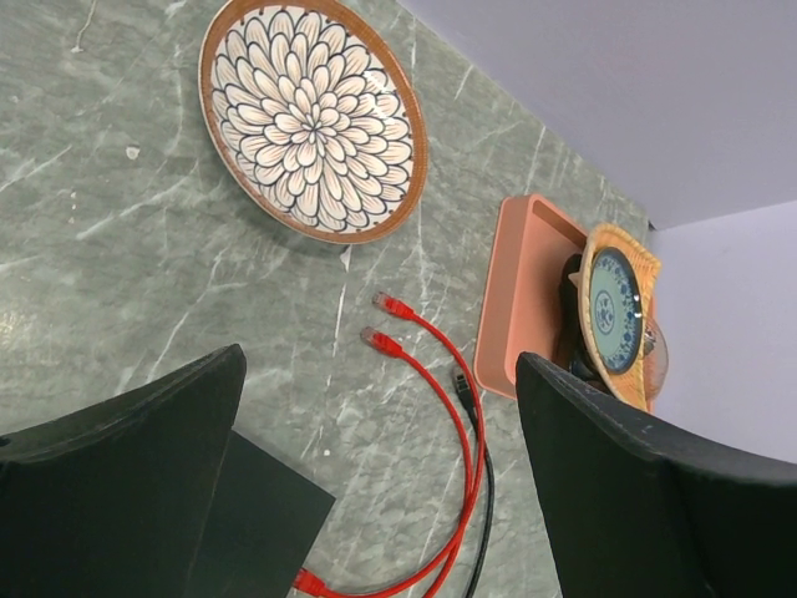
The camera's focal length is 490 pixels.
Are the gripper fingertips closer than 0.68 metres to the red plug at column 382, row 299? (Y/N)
Y
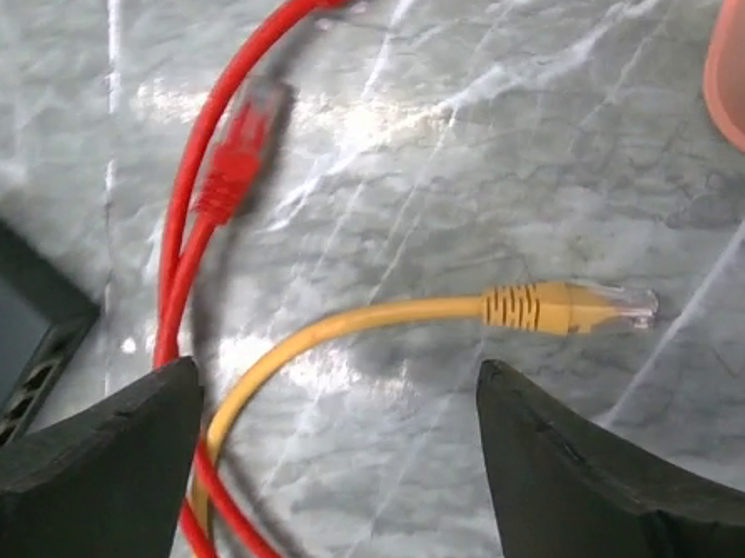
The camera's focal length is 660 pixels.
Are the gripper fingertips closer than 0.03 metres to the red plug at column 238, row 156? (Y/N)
N
